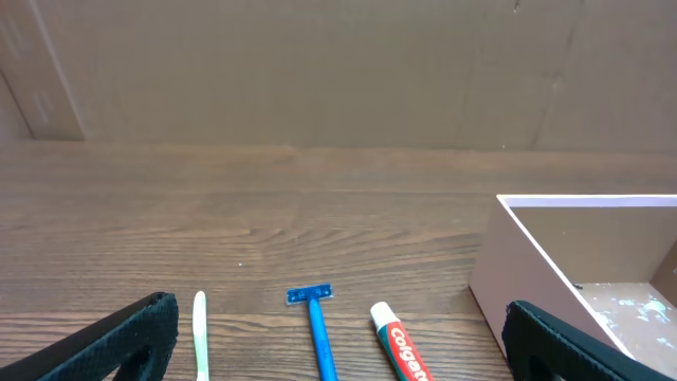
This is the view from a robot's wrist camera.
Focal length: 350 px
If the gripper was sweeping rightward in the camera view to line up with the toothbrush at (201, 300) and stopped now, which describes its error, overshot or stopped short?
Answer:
overshot
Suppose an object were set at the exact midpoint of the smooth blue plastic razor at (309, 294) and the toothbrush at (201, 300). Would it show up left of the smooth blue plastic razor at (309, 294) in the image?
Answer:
yes
